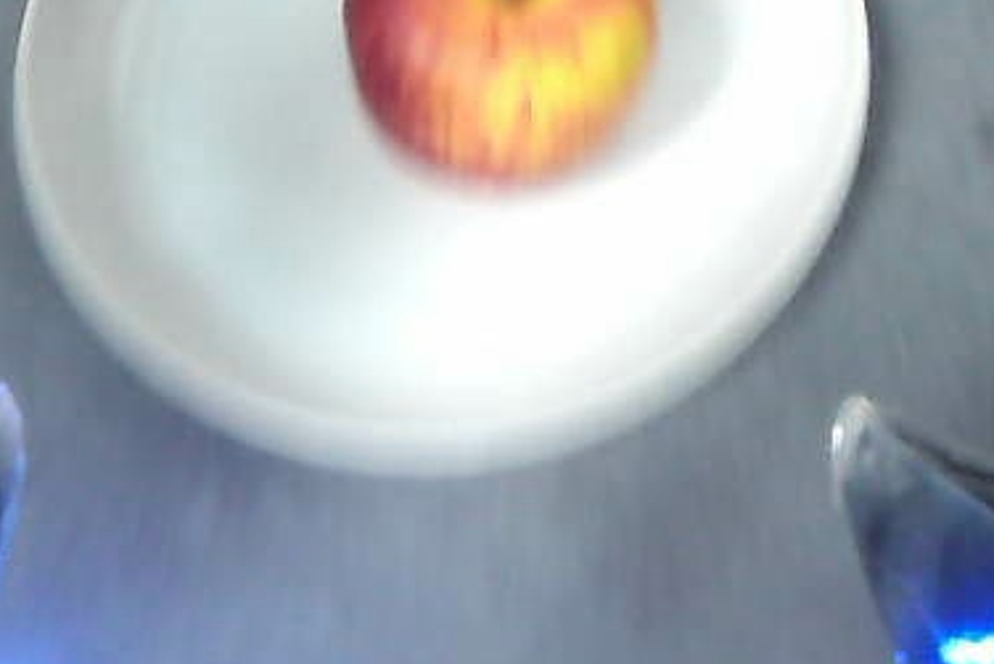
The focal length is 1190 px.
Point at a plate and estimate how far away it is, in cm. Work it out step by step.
Position in the image: (358, 310)
Edge pixels: (17, 79), (865, 79)
Span in the image = 865 - 17 = 848 px
Real span ≈ 20.1 cm
Depth = focal length × real span / span in the image = 1190 × 20.1 / 848 = 28.2 cm
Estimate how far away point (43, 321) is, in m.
0.301
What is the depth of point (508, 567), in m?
0.273
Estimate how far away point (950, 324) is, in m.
0.278
